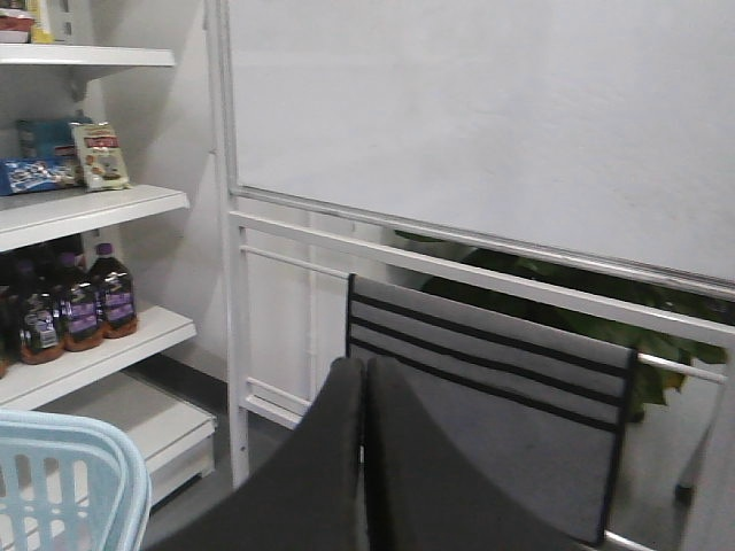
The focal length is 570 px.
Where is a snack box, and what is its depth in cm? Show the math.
Position in the image: (49, 172)
Endpoints: (40, 159), (41, 191)
Apparent size = √((41 - 40)² + (191 - 159)²) = 32 px
True size ≈ 6.8 cm
Depth = focal length · true size / apparent size = 570 · 6.8 / 32 = 121.1 cm
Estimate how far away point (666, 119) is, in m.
0.578
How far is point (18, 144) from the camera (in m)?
1.280
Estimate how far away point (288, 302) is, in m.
1.416
